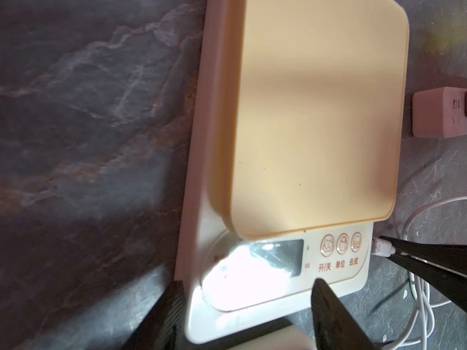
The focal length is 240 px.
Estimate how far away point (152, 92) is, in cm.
10.4
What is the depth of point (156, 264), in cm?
10.8
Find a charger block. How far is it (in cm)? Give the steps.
Position in the image: (440, 120)
Opposite edges: (443, 87), (446, 137)
Size in the image = sqrt((446 - 443)^2 + (137 - 87)^2) = 50 px
Real size ≈ 4.3 cm
Depth = focal length * real size / size in the image = 240 * 4.3 / 50 = 20.6 cm
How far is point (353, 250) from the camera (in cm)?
16.0
